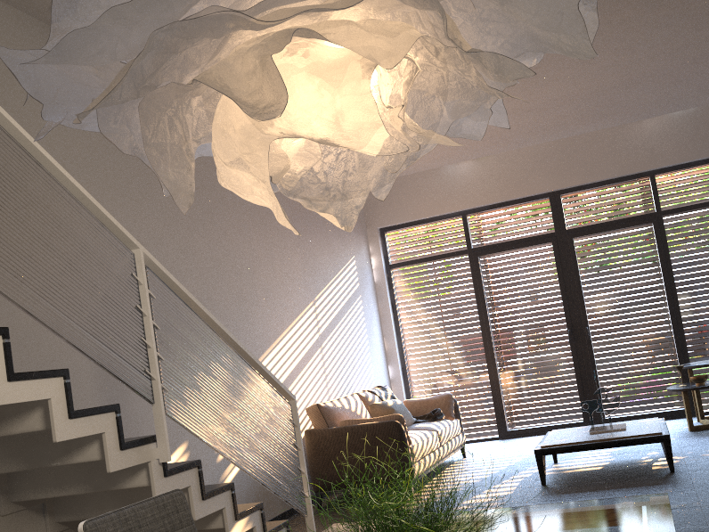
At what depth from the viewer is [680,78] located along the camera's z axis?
25.0 feet

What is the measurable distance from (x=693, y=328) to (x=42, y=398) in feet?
26.2

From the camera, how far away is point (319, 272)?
846 centimetres

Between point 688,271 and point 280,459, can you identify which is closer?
point 280,459

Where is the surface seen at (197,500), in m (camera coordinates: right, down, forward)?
(-0.77, 1.15, 3.84)

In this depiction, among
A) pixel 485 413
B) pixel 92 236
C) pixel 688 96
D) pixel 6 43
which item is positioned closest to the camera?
pixel 92 236

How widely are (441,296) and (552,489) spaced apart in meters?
4.33

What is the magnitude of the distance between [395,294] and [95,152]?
18.7 feet

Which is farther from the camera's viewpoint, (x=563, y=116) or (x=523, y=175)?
(x=523, y=175)

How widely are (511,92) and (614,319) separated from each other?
11.6ft

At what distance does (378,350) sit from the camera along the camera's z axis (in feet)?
32.3

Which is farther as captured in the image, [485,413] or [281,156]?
[485,413]

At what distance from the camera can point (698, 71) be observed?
7494 mm

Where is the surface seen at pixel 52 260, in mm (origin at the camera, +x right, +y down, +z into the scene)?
(-1191, -20, 3135)

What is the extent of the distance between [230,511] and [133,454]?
0.87 m

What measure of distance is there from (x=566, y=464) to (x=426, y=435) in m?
1.31

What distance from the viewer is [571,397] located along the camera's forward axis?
31.2 feet

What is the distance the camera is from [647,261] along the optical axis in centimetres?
932

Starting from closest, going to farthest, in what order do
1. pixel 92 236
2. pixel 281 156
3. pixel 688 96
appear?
pixel 281 156 < pixel 92 236 < pixel 688 96

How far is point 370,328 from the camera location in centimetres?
975

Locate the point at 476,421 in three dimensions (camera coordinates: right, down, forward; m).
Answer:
(1.54, 1.97, 9.87)

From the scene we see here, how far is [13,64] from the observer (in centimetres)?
140

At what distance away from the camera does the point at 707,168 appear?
9166 millimetres
